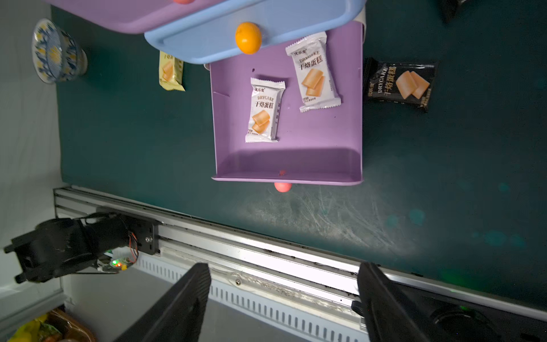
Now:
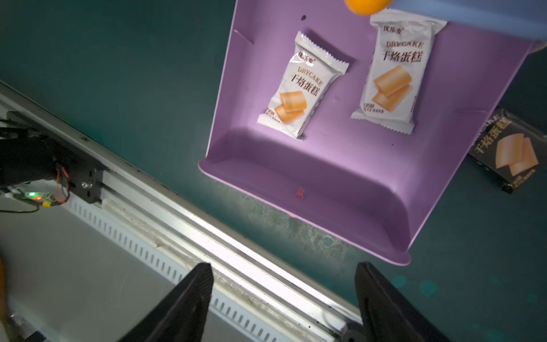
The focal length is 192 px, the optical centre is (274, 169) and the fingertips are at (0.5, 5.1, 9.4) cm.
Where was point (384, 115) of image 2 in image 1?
[316, 100]
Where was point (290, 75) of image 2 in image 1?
[254, 104]
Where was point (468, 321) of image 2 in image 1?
[465, 232]
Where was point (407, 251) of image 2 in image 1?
[361, 176]
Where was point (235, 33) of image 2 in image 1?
[215, 93]
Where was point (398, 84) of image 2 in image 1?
[316, 79]
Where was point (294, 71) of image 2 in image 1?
[256, 100]
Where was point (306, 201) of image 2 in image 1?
[288, 175]
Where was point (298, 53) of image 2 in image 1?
[255, 89]
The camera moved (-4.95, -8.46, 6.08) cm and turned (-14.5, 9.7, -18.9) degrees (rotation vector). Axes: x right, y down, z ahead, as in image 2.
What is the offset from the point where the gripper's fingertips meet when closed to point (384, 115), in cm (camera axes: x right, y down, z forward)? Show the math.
Same point in image 1: (316, 100)
Lens distortion: small
Without the rotation = (316, 100) rotated by (14.5, -9.7, 18.9) degrees = (316, 57)
Parallax in x = 316 - 384 = -68 px
Pixels from centre = 316 - 274 = 42 px
Depth = (focal length * move right - pixels from centre * move ahead) / parallax = (192 * (-4.95) - 42 * 6.08) / (-68) = (-950.4 - 255.36) / (-68) = -1205.76 / (-68) = 17.7 cm
Right of the camera ≈ 10.1 cm
Down from the camera ≈ -4.7 cm
From the fingertips = (right, down, depth) - fingertips = (10.1, -4.7, 17.7) - (0.5, 5.1, 9.4) = (9.6, -9.8, 8.3) cm
If I closed now, would that point be between the fingertips? no
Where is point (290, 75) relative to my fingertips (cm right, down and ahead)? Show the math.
Same point in image 1: (254, 104)
Lens distortion: small
Without the rotation = (254, 104) rotated by (14.5, -9.7, 18.9) degrees = (251, 32)
Parallax in y = 32 - 75 = -43 px
Pixels from centre = 32 - 169 = -137 px
Depth = (focal length * move down - pixels from centre * move ahead) / parallax = (192 * (-8.46) - (-137) * 6.08) / (-43) = (-1624.32 - (-832.96)) / (-43) = -791.36 / (-43) = 18.4 cm
Right of the camera ≈ 1.5 cm
Down from the camera ≈ -8.3 cm
From the fingertips = (right, down, depth) - fingertips = (1.5, -8.3, 18.4) - (0.5, 5.1, 9.4) = (1.0, -13.4, 9.0) cm
If I closed now, would that point be between the fingertips? no
